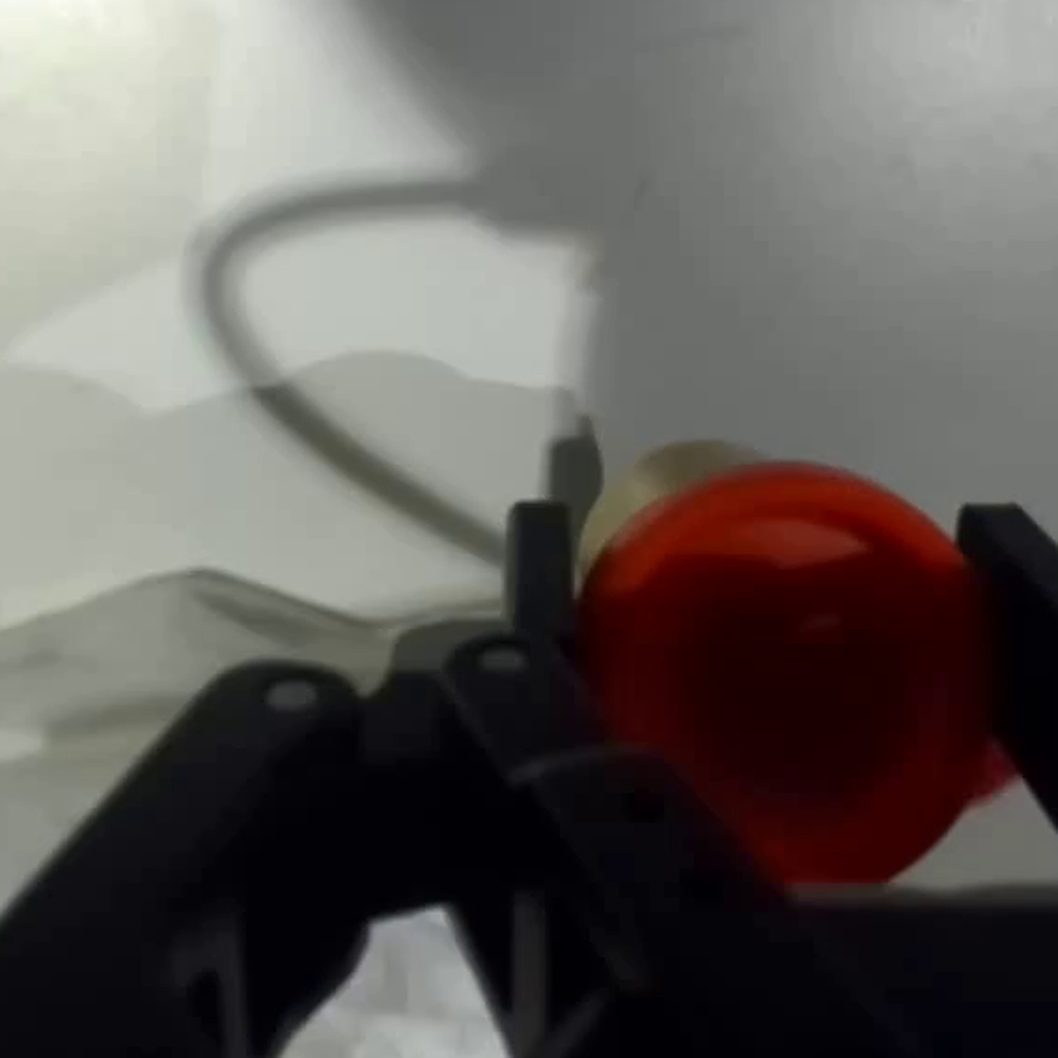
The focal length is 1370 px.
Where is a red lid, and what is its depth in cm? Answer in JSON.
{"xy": [784, 626], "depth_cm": 15.8}
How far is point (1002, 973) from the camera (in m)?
0.089
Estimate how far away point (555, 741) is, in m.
0.111
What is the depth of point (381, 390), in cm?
25.6
